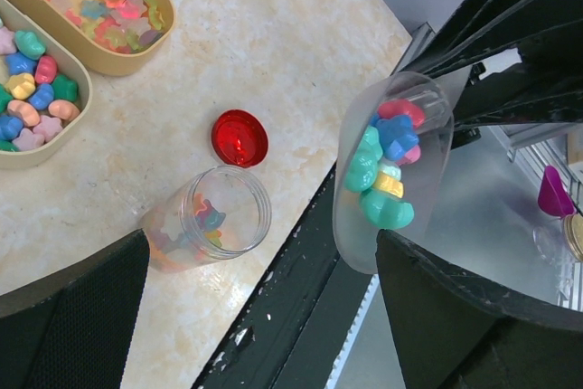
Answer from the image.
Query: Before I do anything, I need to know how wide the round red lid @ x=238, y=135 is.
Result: 64 mm.
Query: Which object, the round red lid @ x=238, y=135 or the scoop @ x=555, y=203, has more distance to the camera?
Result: The scoop.
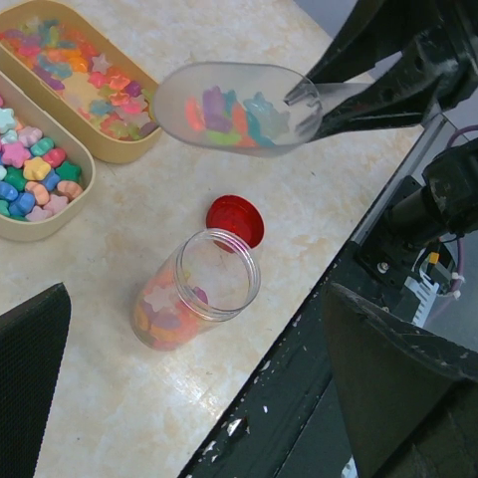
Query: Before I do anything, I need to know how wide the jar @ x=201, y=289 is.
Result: 56 mm.
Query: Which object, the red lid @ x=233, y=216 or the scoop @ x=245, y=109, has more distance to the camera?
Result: The red lid.
